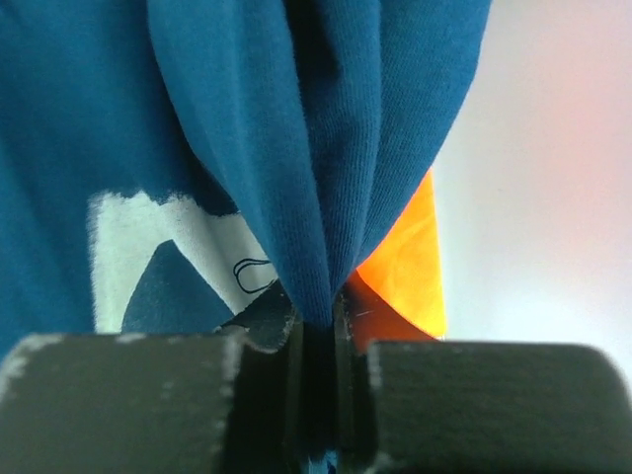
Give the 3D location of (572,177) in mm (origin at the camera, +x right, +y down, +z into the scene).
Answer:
(140, -40, 202)

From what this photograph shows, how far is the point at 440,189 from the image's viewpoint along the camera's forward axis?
26.7cm

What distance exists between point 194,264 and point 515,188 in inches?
7.35

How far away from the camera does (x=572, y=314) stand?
0.769ft

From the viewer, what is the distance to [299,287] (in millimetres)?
87

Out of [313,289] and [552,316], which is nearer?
[313,289]

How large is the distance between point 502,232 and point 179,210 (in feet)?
0.632

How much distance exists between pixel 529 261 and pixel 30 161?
10.41 inches

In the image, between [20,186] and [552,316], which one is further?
[552,316]

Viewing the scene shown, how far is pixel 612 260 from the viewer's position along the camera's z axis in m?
0.209

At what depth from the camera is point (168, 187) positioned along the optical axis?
165 mm

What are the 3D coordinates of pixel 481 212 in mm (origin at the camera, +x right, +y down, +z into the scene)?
(109, -24, 245)

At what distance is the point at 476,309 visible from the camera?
276 millimetres

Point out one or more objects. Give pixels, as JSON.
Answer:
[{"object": "bright orange t-shirt", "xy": [404, 266]}, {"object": "navy blue t-shirt", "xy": [118, 118]}, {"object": "white printed graphic", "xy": [148, 256]}]

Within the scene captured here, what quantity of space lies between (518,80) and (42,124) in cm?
22.9

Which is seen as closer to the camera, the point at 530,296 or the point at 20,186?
the point at 20,186

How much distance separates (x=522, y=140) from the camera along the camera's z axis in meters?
0.211

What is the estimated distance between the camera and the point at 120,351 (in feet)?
0.112
